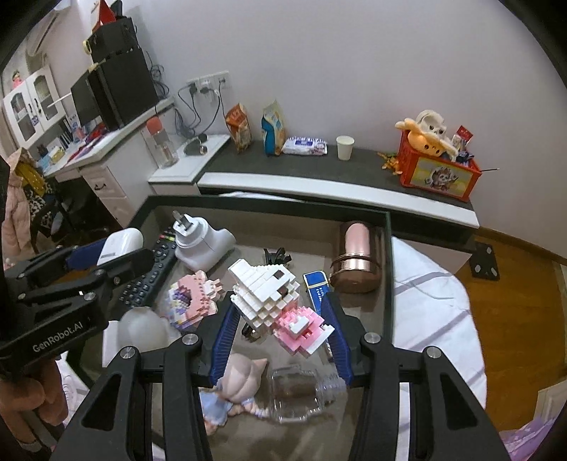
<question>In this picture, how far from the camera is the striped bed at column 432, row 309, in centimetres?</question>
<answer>Approximately 17.0 centimetres.</answer>
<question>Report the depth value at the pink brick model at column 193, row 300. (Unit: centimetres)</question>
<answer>I'd estimate 18.0 centimetres.</answer>
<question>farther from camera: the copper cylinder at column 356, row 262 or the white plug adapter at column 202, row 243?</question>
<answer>Farther: the white plug adapter</answer>
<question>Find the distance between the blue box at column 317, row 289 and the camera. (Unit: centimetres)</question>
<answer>That's 18.6 centimetres.</answer>
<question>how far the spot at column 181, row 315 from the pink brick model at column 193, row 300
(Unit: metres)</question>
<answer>Close to 0.018 metres.</answer>
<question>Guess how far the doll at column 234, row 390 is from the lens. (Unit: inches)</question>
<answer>The camera is 4.9 inches from the doll at column 234, row 390.</answer>
